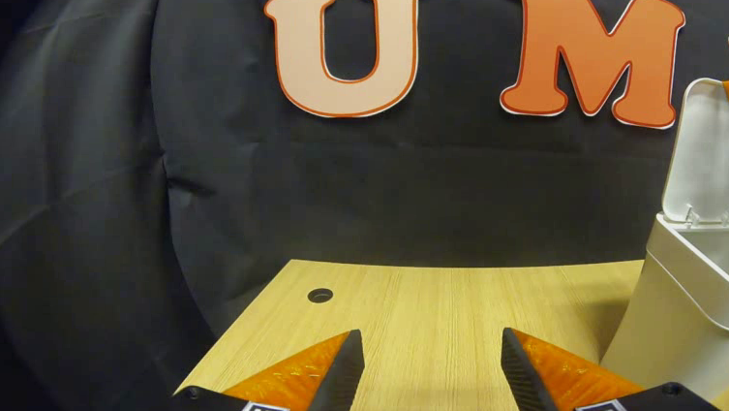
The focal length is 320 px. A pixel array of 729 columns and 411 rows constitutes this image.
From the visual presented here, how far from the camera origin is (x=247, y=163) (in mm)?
575

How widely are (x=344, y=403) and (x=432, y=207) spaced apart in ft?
1.535

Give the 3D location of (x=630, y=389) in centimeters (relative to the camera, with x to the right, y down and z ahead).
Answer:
(8.5, 7.4, 5.7)

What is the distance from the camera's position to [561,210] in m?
0.486

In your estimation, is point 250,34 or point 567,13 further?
point 250,34

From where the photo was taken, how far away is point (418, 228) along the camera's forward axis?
0.577 meters

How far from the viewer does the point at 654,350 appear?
18.1 cm

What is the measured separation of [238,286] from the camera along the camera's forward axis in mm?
646

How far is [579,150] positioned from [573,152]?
0.012m

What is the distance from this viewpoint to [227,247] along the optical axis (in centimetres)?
63.0

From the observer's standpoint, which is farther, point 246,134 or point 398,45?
point 246,134

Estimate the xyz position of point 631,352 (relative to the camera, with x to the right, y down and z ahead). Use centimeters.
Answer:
(31.3, 21.3, 23.1)

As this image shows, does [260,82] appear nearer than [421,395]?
No

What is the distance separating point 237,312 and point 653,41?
1037 mm

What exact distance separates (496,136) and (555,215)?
213 mm

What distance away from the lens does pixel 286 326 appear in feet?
1.686

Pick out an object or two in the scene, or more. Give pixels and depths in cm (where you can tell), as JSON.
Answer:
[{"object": "white desktop bin", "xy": [682, 323]}, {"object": "light wooden table", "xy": [430, 303], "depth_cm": 53.1}]

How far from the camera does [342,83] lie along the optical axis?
0.456 metres
